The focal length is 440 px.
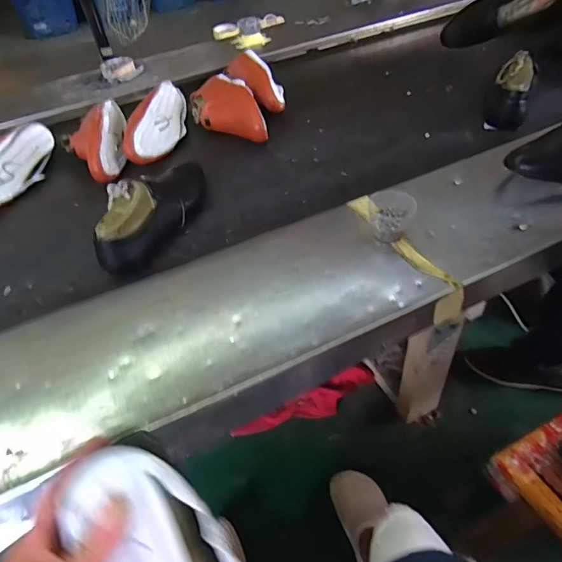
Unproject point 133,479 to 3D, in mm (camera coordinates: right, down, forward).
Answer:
(-97, 130, 293)

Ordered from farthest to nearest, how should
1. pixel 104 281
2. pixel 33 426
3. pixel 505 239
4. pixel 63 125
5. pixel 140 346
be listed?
pixel 63 125 > pixel 104 281 > pixel 505 239 > pixel 140 346 > pixel 33 426

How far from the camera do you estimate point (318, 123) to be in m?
0.97

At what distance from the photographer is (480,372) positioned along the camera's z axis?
4.160 feet

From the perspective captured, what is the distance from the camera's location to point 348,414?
1203 mm

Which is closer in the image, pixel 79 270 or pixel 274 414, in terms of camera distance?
pixel 79 270

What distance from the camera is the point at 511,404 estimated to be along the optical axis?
3.936ft

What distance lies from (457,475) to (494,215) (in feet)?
2.43

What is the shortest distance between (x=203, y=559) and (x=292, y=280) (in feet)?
1.17

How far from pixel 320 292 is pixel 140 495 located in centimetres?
34.2

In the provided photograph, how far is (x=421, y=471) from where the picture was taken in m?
1.11

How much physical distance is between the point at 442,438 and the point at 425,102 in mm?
833

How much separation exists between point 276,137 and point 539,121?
684 millimetres

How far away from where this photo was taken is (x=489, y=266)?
56.8 centimetres

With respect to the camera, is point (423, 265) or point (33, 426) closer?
point (33, 426)

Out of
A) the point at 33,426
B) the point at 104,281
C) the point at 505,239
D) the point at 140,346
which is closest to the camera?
the point at 33,426

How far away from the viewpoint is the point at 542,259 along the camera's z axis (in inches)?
39.44

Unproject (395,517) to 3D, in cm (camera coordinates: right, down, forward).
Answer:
(15.2, 31.4, 59.2)

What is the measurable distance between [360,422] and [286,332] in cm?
75.6

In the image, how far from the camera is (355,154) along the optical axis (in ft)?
2.81

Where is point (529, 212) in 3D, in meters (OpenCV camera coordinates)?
(0.362, -0.100, 0.647)

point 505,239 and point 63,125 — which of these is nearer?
point 505,239

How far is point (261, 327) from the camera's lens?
545mm
